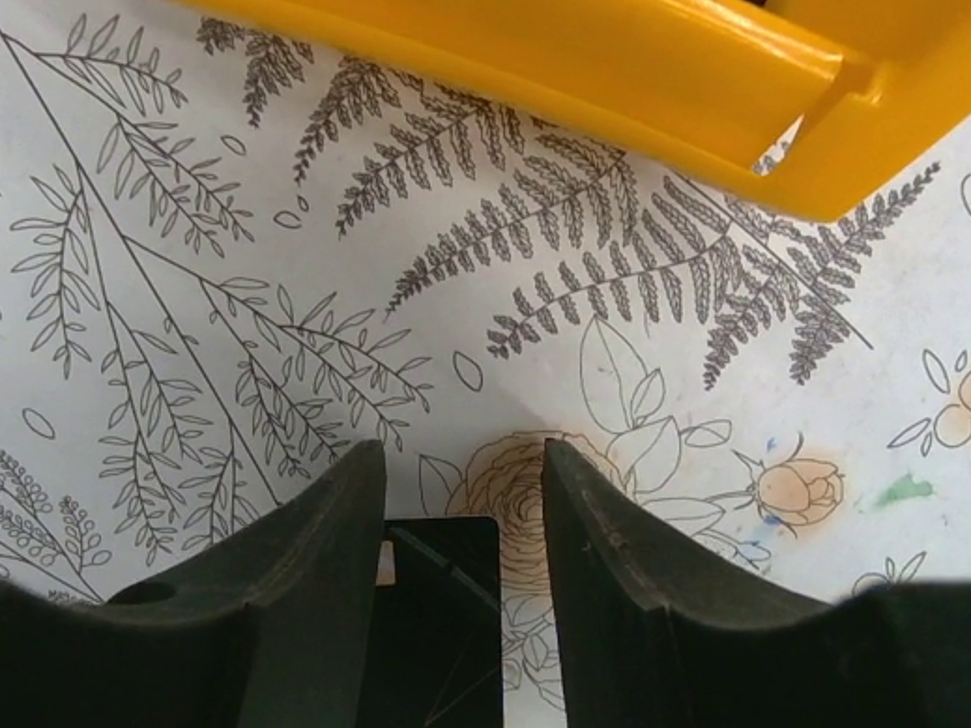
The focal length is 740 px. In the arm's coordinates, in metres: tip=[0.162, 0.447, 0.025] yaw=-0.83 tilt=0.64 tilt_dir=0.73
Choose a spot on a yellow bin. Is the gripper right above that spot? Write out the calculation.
Yellow bin: at (898, 17)
Where the gripper would land: (461, 450)
Offset right in the image ≈ 0.056 m
Offset up in the image ≈ 0.075 m
Image right, in the arm's axes = (cos(yaw), sin(yaw)) = (cos(-0.83), sin(-0.83)) = (0.675, -0.738)
Image up, in the arm's axes = (-sin(yaw), cos(yaw)) = (0.738, 0.675)
Move = offset right * image right + offset up * image up = 0.056 * (0.675, -0.738) + 0.075 * (0.738, 0.675) = (0.093, 0.009) m
Goal = tip + move = (0.162, 0.447) + (0.093, 0.009) = (0.255, 0.456) m
Distance to move = sqrt(0.093^2 + 0.009^2) = 0.093 m
Lined up (within 0.02 m)? 0.093 >= 0.02, so no
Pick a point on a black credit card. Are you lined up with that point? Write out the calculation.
Black credit card: at (427, 725)
Where the gripper would land: (461, 450)
Offset right in the image ≈ -0.008 m
Offset up in the image ≈ -0.068 m
Image right, in the arm's axes = (cos(yaw), sin(yaw)) = (cos(-0.83), sin(-0.83)) = (0.675, -0.738)
Image up, in the arm's axes = (-sin(yaw), cos(yaw)) = (0.738, 0.675)
Move = offset right * image right + offset up * image up = -0.008 * (0.675, -0.738) + (-0.068) * (0.738, 0.675) = (-0.056, -0.040) m
Goal = tip + move = (0.162, 0.447) + (-0.056, -0.040) = (0.106, 0.407) m
Distance to move = sqrt((-0.056)^2 + (-0.040)^2) = 0.069 m
Lined up (within 0.02 m)? 0.069 >= 0.02, so no
